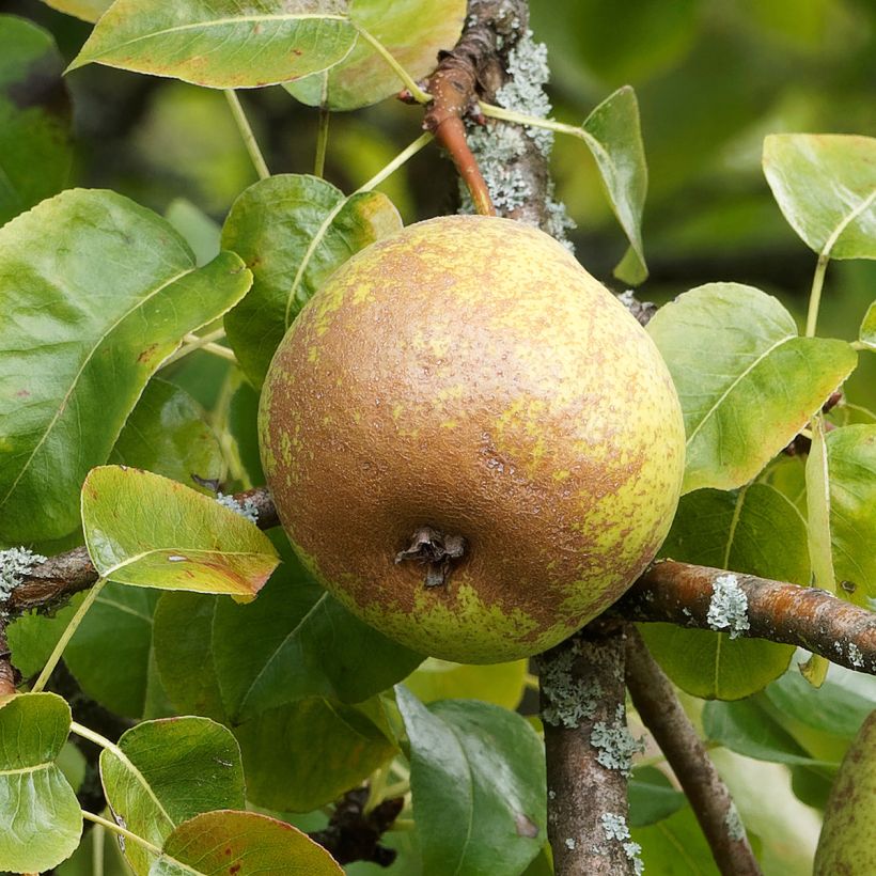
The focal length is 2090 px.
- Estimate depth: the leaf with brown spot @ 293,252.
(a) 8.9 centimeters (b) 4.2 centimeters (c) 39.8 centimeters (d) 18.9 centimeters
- (c)
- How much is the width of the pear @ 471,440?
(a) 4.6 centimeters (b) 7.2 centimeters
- (b)
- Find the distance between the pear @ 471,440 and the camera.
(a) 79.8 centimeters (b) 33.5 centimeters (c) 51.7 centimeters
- (b)
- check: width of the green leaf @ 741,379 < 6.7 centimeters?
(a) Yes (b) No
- (a)
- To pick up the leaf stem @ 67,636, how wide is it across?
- 0.2 centimeters
